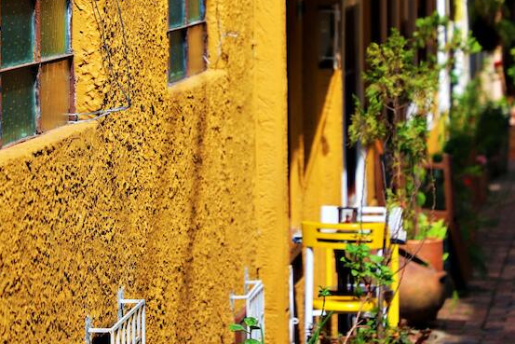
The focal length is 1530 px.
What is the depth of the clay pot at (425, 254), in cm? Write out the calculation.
Opposite edges: (405, 248), (443, 248)
Physical size ≈ 32.3 cm
Size in the image = 443 - 405 = 38 px
Distance = focal length × physical size / size in the image = 1530 × 32.3 / 38 = 1300.5 cm
